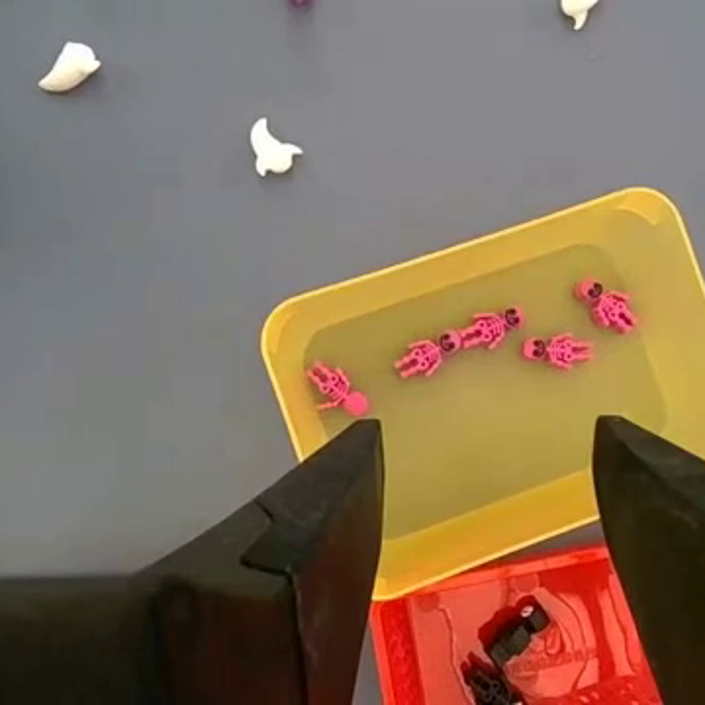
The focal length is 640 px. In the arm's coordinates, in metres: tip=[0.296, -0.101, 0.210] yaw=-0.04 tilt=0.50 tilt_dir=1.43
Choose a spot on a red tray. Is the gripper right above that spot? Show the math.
Red tray: at (615, 627)
Where the gripper would land: (424, 445)
Offset right in the picture ≈ 0.097 m
Offset up in the picture ≈ -0.091 m
Picture right, in the arm's axes = (cos(yaw), sin(yaw)) = (cos(-0.04), sin(-0.04)) = (0.999, -0.040)
Picture up, in the arm's axes = (-sin(yaw), cos(yaw)) = (0.040, 0.999)
Move = offset right * picture right + offset up * picture up = 0.097 * (0.999, -0.040) + (-0.091) * (0.040, 0.999) = (0.093, -0.095) m
Target = tip + move = (0.296, -0.101) + (0.093, -0.095) = (0.389, -0.196) m
Length of the move = sqrt(0.093^2 + (-0.095)^2) = 0.133 m
Lined up (within 0.02 m)? 0.133 >= 0.02, so no
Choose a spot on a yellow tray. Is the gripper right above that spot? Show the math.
Yellow tray: at (688, 335)
Where the gripper would land: (424, 445)
Offset right in the picture ≈ 0.117 m
Offset up in the picture ≈ 0.050 m
Picture right, in the arm's axes = (cos(yaw), sin(yaw)) = (cos(-0.04), sin(-0.04)) = (0.999, -0.040)
Picture up, in the arm's axes = (-sin(yaw), cos(yaw)) = (0.040, 0.999)
Move = offset right * picture right + offset up * picture up = 0.117 * (0.999, -0.040) + 0.050 * (0.040, 0.999) = (0.119, 0.045) m
Target = tip + move = (0.296, -0.101) + (0.119, 0.045) = (0.415, -0.056) m
Length of the move = sqrt(0.119^2 + 0.045^2) = 0.127 m
Lined up (within 0.02 m)? 0.127 >= 0.02, so no
